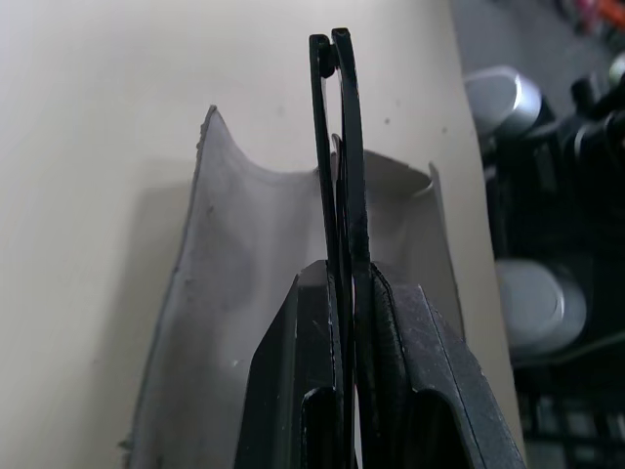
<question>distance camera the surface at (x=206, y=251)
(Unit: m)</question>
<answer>Somewhere near 0.162 meters.</answer>
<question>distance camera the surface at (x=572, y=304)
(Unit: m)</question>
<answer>Somewhere near 0.324 meters.</answer>
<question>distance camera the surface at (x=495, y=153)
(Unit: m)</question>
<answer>Somewhere near 0.428 meters.</answer>
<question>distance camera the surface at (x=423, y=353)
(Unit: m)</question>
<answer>Somewhere near 0.063 meters.</answer>
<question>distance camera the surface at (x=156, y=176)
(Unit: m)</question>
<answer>Somewhere near 0.167 meters.</answer>
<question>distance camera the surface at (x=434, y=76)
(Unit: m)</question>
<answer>Somewhere near 0.250 meters.</answer>
